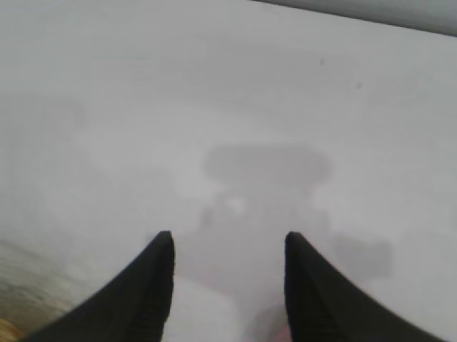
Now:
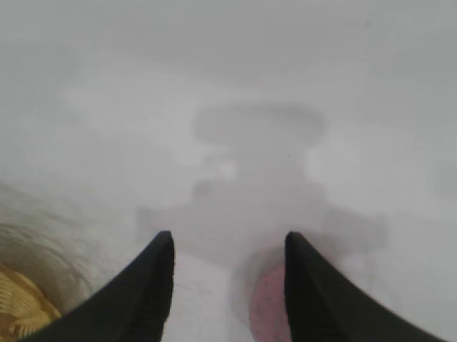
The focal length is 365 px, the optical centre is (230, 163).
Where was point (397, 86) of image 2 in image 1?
[391, 139]
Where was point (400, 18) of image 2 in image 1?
[389, 76]
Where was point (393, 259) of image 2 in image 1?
[402, 310]
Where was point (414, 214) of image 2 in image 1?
[419, 263]
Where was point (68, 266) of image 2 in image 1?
hidden
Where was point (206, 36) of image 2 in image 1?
[209, 99]
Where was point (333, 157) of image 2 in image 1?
[335, 208]
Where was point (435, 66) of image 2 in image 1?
[427, 119]
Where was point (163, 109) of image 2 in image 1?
[170, 167]
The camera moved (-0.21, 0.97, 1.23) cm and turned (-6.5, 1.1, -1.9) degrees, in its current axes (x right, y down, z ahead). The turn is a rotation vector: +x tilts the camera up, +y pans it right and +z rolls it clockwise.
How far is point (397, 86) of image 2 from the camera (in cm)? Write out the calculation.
Same point in image 1: (391, 139)
Lens distortion: small
Corrected for the turn = (391, 139) rotated by (6.5, -1.1, 1.9) degrees = (386, 103)
Shift in y = 103 - 86 = 17 px
Pixels from centre = 103 - 163 = -60 px
Depth = (focal length · move down - pixels from centre · move ahead) / shift = (365 · 0.97 - (-60) · 1.23) / 17 = (354.05 - (-73.8)) / 17 = 427.85 / 17 = 25.2 cm
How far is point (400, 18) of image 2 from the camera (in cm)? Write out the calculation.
Same point in image 1: (389, 76)
Lens distortion: small
Corrected for the turn = (389, 76) rotated by (6.5, -1.1, 1.9) degrees = (389, 37)
Shift in y = 37 - 18 = 19 px
Pixels from centre = 37 - 163 = -126 px
Depth = (focal length · move down - pixels from centre · move ahead) / shift = (365 · 0.97 - (-126) · 1.23) / 19 = (354.05 - (-154.98)) / 19 = 509.03 / 19 = 26.8 cm
